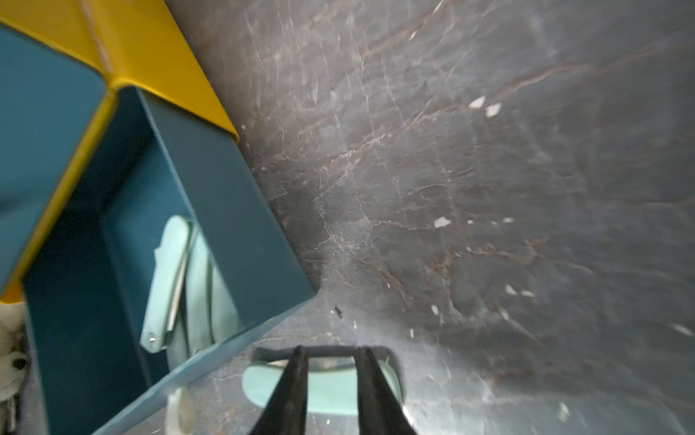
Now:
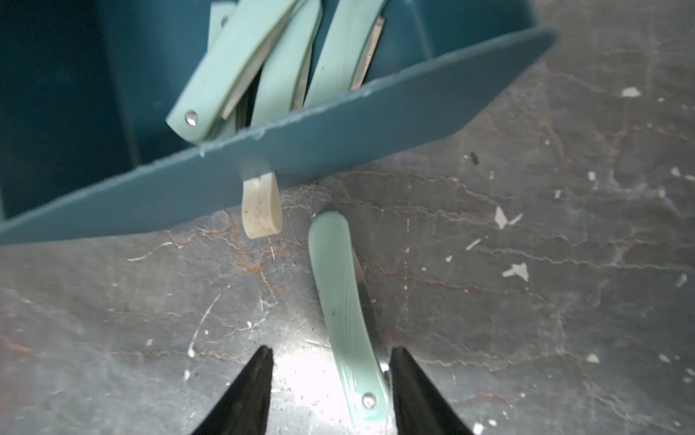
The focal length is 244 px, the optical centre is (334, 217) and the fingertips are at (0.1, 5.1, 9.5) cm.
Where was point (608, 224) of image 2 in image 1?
[465, 357]
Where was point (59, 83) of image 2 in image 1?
[86, 338]
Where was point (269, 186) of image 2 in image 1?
[179, 398]
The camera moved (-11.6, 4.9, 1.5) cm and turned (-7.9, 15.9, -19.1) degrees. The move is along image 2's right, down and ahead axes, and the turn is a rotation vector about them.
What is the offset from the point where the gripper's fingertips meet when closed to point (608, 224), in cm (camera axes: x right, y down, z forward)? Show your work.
Match in image 1: (465, 357)
Lens distortion: small
Corrected for the turn = (465, 357) rotated by (7.9, -15.9, 19.1) degrees = (344, 327)
Shift in x = 344 - 608 = -264 px
Pixels from centre = 344 - 334 = 10 px
Depth = (focal length * move right - pixels from centre * move ahead) / shift = (244 * (-11.6) - 10 * 1.5) / (-264) = (-2830.4 - 15) / (-264) = -2845.4 / (-264) = 10.8 cm
Right of the camera = (x - centre x) * depth / focal length = (608 - 334) * 10.8 / 244 = 12.1 cm
Down from the camera = (y - centre y) * depth / focal length = (224 - 217) * 10.8 / 244 = 0.3 cm
Offset = (right, down, depth) - fingertips = (12.1, 0.3, 10.8) - (0.1, 5.1, 9.5) = (12.0, -4.8, 1.3) cm
Between the fingers? no
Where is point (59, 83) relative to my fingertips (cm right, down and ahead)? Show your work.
Match in image 1: (86, 338)
Lens distortion: small
Corrected for the turn = (86, 338) rotated by (7.9, -15.9, 19.1) degrees = (-131, 209)
Shift in x = -131 - 59 = -190 px
Pixels from centre = -131 - 334 = -465 px
Depth = (focal length * move right - pixels from centre * move ahead) / shift = (244 * (-11.6) - (-465) * 1.5) / (-190) = (-2830.4 - (-697.5)) / (-190) = -2132.9 / (-190) = 11.2 cm
Right of the camera ≈ -12.7 cm
Down from the camera ≈ -5.8 cm
Offset = (right, down, depth) - fingertips = (-12.7, -5.8, 11.2) - (0.1, 5.1, 9.5) = (-12.8, -10.9, 1.7) cm
Between the fingers? no
